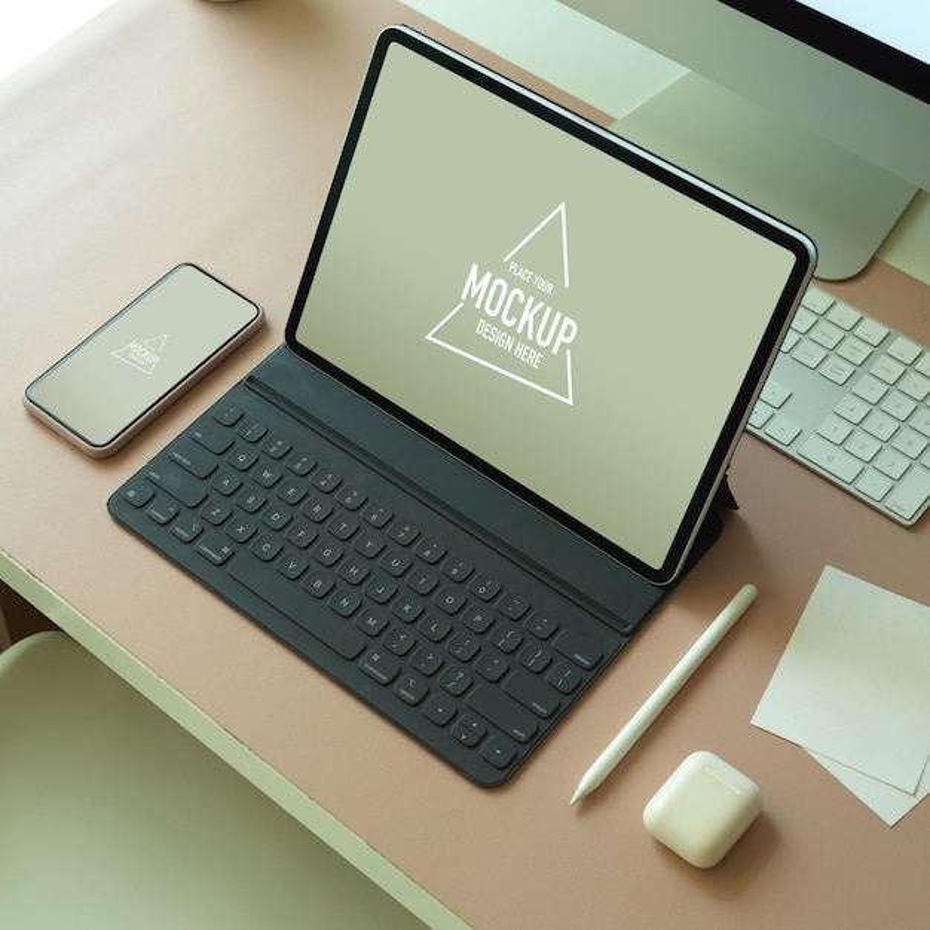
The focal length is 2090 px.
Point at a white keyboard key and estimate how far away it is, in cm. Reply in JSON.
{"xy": [831, 458], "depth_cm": 115.8}
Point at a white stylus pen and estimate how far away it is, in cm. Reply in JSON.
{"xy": [664, 693], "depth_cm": 107.6}
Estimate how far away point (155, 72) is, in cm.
132.5
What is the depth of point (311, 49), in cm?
133.8
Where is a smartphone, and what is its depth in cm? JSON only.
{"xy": [143, 360], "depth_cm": 117.3}
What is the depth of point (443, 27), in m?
1.346
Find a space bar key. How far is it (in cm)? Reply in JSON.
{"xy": [297, 606], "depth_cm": 109.5}
